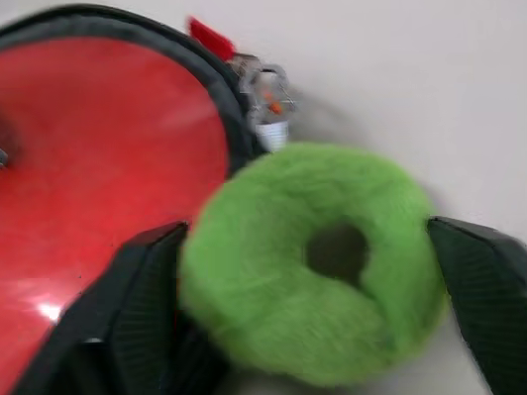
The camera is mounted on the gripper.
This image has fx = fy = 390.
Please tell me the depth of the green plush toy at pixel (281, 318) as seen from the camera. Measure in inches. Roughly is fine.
approx. 3 inches
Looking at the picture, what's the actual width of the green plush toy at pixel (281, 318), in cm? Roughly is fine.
approx. 6 centimeters
